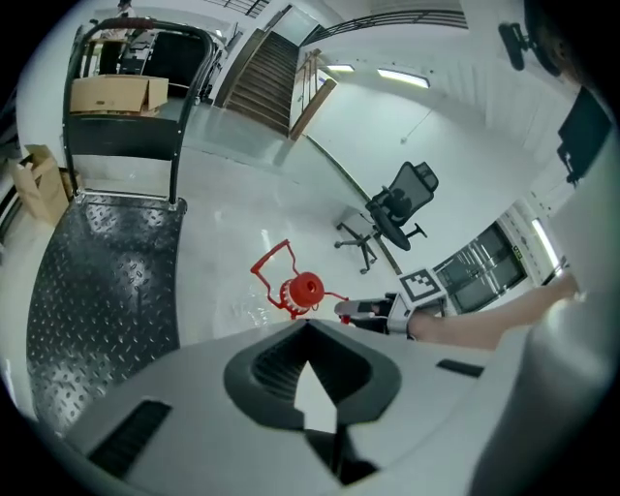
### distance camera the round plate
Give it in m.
I can't answer that: there isn't a round plate in the photo.

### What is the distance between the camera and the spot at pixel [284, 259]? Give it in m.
0.97 meters

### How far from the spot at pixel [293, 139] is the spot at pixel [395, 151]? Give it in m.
1.87 meters

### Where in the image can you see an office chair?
[392, 208]

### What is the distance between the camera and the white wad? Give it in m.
I don't see any white wad in this image.

